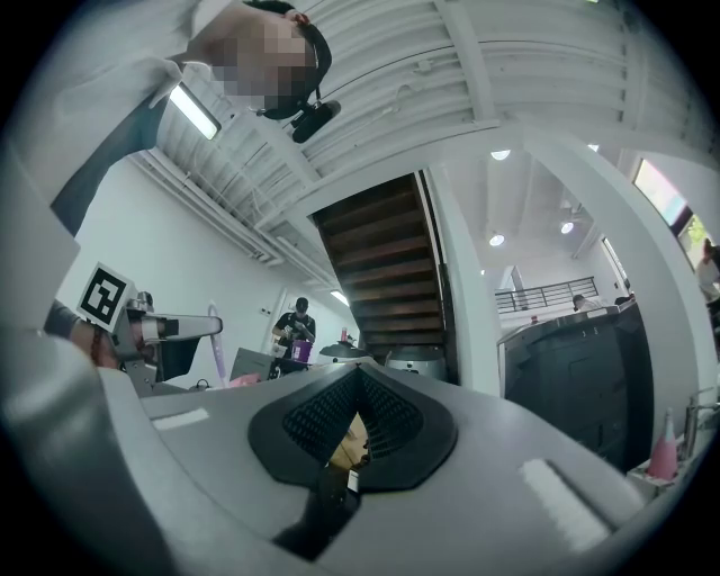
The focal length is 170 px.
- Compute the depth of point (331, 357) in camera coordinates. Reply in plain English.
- Along the camera's viewing axis, point (331, 357) is 150 centimeters out.
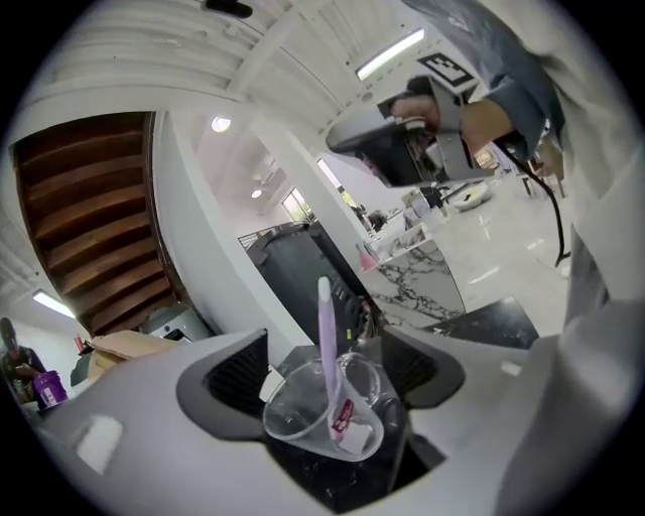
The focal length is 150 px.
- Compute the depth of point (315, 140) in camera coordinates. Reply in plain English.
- Along the camera's viewing axis, point (315, 140) is 218 centimeters out.
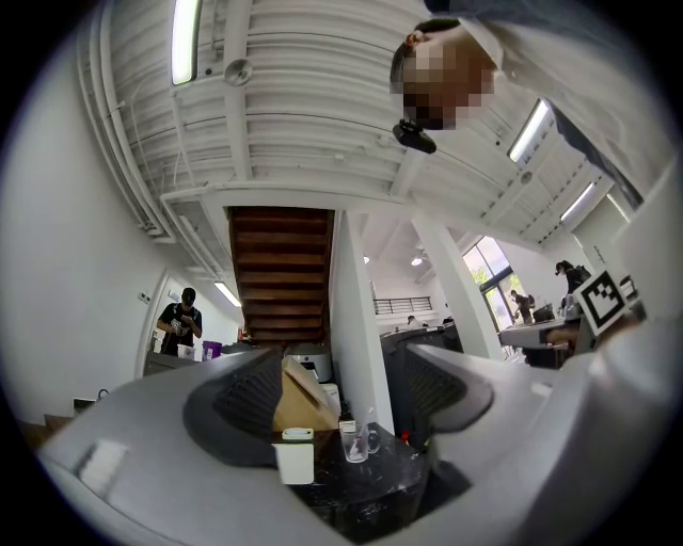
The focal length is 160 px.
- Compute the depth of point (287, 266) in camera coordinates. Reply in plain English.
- Along the camera's viewing axis, point (287, 266) is 205 centimeters out.
